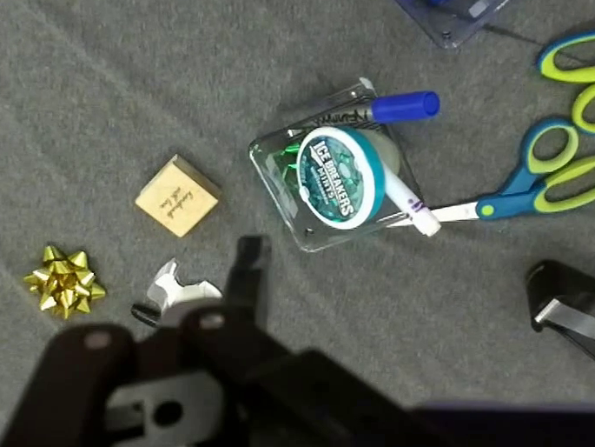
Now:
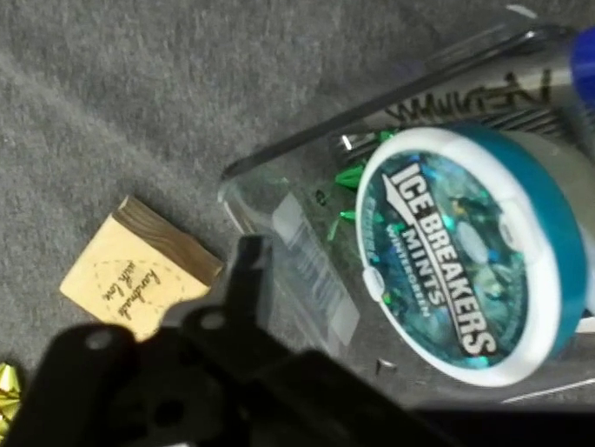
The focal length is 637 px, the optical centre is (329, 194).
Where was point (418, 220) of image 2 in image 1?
[324, 163]
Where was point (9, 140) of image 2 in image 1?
[111, 123]
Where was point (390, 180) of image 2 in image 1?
[312, 148]
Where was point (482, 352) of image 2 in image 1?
[348, 214]
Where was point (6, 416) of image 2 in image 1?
[80, 284]
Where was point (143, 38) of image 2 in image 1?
[195, 78]
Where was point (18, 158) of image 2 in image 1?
[114, 133]
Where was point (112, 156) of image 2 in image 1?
[168, 134]
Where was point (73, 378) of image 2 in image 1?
on the gripper
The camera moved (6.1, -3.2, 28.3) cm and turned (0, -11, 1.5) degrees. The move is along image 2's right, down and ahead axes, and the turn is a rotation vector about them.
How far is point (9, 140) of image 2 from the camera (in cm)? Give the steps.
Same point in image 1: (111, 123)
Lens distortion: small
Without the rotation = (111, 123) rotated by (0, 11, -1.5) degrees = (239, 130)
Disparity in x = 239 - 9 = 230 px
Pixels from centre = 239 - 329 = -90 px
Depth = (focal length · move right - pixels from centre · move ahead) / disparity = (637 · 6.1 - (-90) · 28.3) / 230 = (3885.7 - (-2547)) / 230 = 6432.7 / 230 = 28.0 cm
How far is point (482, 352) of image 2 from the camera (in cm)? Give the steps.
Same point in image 1: (348, 214)
Lens distortion: small
Without the rotation = (348, 214) rotated by (0, 11, -1.5) degrees = (473, 212)
Disparity in y = 212 - 352 = -140 px
Pixels from centre = 212 - 194 = 18 px
Depth = (focal length · move down - pixels from centre · move ahead) / disparity = (637 · (-3.2) - 18 · 28.3) / (-140) = (-2038.4 - 509.4) / (-140) = -2547.8 / (-140) = 18.2 cm
